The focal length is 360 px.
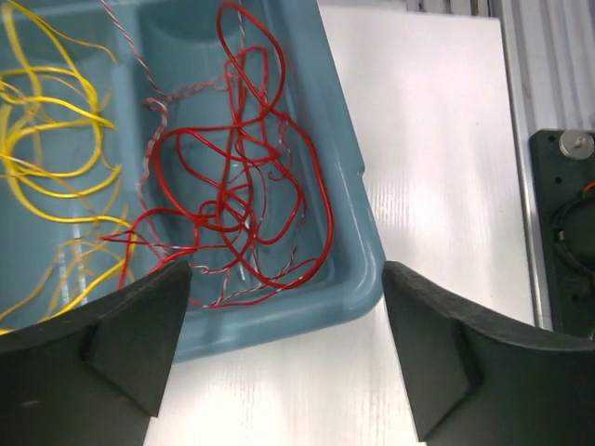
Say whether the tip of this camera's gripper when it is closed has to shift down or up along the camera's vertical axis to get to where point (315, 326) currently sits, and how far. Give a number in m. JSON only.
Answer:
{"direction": "down", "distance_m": 0.037}

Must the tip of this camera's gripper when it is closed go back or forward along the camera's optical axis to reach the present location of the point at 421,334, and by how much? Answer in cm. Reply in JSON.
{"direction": "back", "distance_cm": 4.4}

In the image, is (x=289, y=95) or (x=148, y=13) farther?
(x=148, y=13)

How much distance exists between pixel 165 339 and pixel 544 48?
0.428m

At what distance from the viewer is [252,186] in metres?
0.294

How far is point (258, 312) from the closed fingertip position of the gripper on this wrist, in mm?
55

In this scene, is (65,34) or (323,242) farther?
(65,34)

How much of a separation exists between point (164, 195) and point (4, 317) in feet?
0.417

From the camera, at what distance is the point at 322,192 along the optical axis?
22.1cm

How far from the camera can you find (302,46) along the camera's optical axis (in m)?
0.234

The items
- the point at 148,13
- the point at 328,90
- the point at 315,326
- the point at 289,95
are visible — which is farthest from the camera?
the point at 148,13

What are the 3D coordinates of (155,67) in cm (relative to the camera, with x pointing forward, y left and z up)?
(28.5, 11.4, 12.7)

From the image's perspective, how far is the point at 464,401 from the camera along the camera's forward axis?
0.257 ft

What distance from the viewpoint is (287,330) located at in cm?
19.4

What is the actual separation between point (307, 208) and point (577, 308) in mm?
229

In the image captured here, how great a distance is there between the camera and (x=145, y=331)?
0.108 metres

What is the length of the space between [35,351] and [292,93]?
9.05 inches

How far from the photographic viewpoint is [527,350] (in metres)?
0.057

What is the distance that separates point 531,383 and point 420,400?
0.058 meters

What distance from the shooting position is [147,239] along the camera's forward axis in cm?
22.9

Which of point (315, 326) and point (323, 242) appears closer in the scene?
point (315, 326)

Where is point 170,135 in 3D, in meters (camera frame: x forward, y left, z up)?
(0.269, 0.097, 0.069)

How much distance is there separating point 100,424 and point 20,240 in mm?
237

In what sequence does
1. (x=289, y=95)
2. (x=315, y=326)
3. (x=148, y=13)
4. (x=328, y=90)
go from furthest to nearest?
(x=148, y=13), (x=289, y=95), (x=328, y=90), (x=315, y=326)

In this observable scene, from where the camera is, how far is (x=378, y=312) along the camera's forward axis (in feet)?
0.936

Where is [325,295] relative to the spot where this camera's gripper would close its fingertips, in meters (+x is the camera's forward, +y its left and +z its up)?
(0.048, -0.020, -0.020)

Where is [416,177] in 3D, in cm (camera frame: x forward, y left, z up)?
(31.5, -10.0, 4.4)
